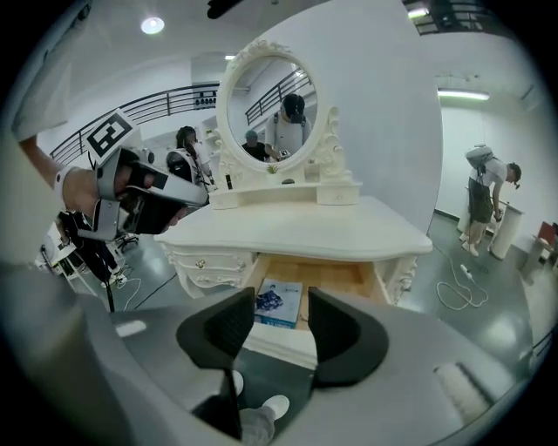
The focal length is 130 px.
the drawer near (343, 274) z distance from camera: 35.8 cm
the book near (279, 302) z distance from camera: 29.7 cm
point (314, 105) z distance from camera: 47.9 cm
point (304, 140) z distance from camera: 56.7 cm
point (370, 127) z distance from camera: 50.1 cm
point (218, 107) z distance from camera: 53.7 cm
